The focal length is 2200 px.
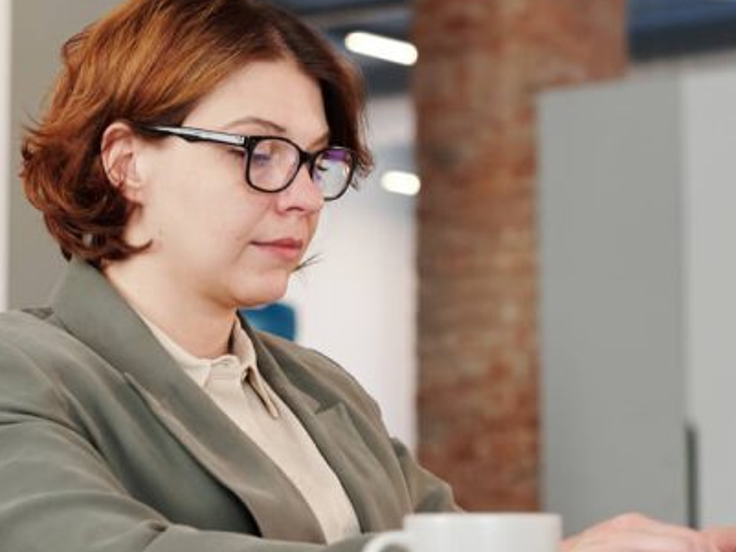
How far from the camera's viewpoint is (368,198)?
1456cm

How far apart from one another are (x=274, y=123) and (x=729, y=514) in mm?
4148

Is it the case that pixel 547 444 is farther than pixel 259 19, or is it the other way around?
pixel 547 444

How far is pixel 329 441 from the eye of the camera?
2142mm

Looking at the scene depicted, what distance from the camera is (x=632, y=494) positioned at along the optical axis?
6299 mm

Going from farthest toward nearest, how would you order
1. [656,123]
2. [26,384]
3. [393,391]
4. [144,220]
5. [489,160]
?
1. [393,391]
2. [489,160]
3. [656,123]
4. [144,220]
5. [26,384]

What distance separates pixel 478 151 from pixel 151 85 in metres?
5.50

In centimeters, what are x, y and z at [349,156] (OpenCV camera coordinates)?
(-2, -12, 228)

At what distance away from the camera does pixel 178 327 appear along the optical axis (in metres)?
2.10

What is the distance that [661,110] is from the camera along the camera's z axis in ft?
20.9

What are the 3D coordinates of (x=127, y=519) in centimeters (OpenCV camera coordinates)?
(-17, 17, 156)

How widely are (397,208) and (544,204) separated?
8024 mm

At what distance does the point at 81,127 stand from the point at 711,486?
419 centimetres

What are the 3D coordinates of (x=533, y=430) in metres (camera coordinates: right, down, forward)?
(0.55, 0.51, 7.29)

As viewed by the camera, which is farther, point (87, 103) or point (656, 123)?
point (656, 123)

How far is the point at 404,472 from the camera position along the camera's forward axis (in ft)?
7.68

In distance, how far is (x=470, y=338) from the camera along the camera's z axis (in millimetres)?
7481

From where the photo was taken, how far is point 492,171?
753 cm

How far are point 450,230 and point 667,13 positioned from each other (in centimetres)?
439

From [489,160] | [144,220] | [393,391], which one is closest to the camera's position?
[144,220]

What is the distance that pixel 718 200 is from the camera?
20.5ft

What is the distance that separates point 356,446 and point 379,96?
1108 centimetres

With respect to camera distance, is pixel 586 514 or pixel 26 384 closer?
pixel 26 384
